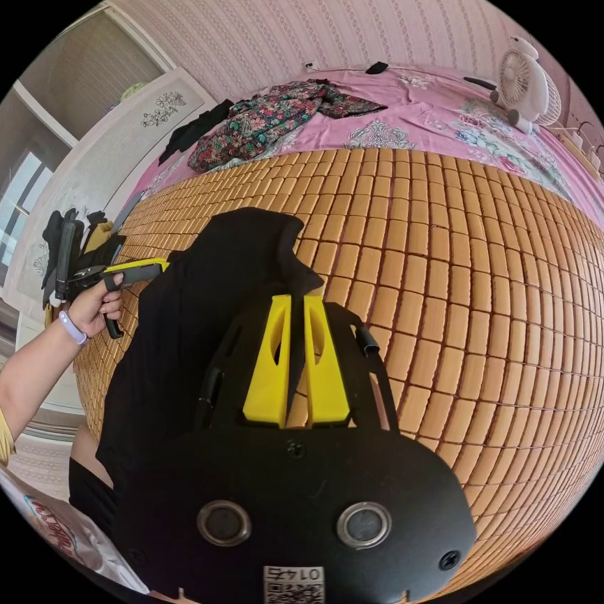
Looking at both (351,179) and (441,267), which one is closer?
(441,267)

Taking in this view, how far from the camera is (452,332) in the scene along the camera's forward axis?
0.14 m

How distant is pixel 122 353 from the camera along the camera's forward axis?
289mm

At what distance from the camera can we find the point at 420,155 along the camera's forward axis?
0.21m

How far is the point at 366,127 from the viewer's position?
0.27 metres

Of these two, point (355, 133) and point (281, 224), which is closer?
point (281, 224)

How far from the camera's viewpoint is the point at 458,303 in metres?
0.14

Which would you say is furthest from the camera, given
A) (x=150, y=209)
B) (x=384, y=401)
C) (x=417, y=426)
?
(x=150, y=209)

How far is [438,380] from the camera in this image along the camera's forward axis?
132 millimetres

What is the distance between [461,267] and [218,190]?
0.43 metres

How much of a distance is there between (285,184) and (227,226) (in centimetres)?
11.1

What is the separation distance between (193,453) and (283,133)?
51.3cm

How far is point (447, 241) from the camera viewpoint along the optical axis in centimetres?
16.3

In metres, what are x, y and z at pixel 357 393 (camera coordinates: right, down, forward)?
(0.020, 0.033, 0.065)

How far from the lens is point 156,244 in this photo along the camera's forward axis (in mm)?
370

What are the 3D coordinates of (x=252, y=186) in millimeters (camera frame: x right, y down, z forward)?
(-86, -201, 300)

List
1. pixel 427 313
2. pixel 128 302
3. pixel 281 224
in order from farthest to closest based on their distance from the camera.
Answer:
pixel 128 302, pixel 281 224, pixel 427 313

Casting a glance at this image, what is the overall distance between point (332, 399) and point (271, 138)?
48.2cm

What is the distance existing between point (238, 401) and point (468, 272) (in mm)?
211

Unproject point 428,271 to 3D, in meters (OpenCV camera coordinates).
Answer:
(0.121, -0.028, 0.164)

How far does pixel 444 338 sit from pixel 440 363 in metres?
0.02

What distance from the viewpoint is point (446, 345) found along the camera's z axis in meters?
0.14

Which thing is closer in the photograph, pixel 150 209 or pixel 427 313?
pixel 427 313
